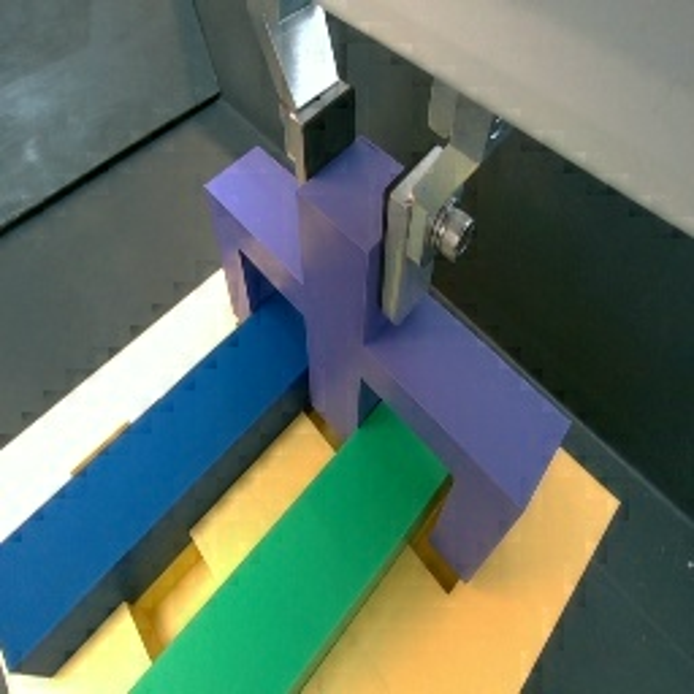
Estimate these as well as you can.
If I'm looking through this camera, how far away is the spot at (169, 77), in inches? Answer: Estimated at 17.4 in.
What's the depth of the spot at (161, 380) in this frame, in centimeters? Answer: Looks like 23.4 cm.
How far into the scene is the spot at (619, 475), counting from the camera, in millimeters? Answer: Close to 254 mm.
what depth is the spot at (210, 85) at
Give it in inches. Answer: About 18.2 in.
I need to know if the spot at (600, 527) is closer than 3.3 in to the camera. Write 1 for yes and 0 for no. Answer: 0
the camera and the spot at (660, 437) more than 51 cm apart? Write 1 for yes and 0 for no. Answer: 0
